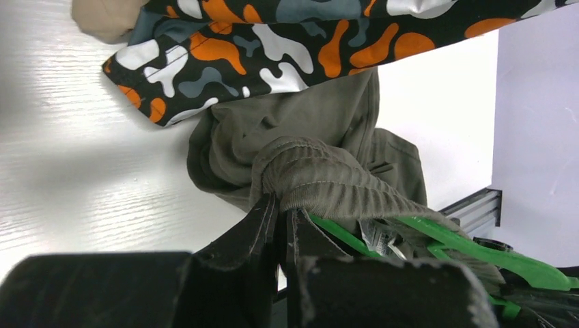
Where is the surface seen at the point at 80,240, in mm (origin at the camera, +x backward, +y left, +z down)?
(-235, 171, 58)

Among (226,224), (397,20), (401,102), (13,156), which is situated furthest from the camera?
(401,102)

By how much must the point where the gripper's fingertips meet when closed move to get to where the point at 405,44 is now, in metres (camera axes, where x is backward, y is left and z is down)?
(-0.033, -0.074, -0.093)

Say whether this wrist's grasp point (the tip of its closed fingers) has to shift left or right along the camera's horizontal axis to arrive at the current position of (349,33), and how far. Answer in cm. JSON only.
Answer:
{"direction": "right", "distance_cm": 4.2}

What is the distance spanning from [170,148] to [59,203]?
9.1 cm

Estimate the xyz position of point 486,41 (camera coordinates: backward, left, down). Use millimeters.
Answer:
(-595, -392, -256)

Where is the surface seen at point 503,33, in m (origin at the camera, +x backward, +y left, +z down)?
(-0.644, -0.462, -0.295)

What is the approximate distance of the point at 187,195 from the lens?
28.0 centimetres

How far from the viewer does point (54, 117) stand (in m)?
0.22

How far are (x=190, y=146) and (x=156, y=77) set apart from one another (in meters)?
0.07

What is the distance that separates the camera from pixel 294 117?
325mm

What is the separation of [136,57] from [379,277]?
236 mm

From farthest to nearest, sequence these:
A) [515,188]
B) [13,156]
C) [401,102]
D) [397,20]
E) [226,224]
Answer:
1. [515,188]
2. [401,102]
3. [226,224]
4. [13,156]
5. [397,20]

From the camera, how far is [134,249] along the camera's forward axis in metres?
0.26

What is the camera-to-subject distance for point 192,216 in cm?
28.6

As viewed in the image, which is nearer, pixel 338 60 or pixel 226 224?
pixel 338 60

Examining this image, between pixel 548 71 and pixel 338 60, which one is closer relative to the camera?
pixel 338 60

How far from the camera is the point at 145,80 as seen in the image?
0.719ft

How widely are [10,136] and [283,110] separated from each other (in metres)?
0.22

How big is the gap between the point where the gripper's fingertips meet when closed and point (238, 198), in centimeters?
13.7

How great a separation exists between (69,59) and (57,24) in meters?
0.02

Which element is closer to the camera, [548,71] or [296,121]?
[296,121]

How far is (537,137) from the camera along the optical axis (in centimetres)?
63.3

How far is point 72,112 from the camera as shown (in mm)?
222

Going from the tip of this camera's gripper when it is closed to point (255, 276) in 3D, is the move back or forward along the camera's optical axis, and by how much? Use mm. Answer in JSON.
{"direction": "back", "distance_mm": 88}

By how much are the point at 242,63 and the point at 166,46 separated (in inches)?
2.21

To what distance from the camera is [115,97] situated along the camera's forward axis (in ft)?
0.77
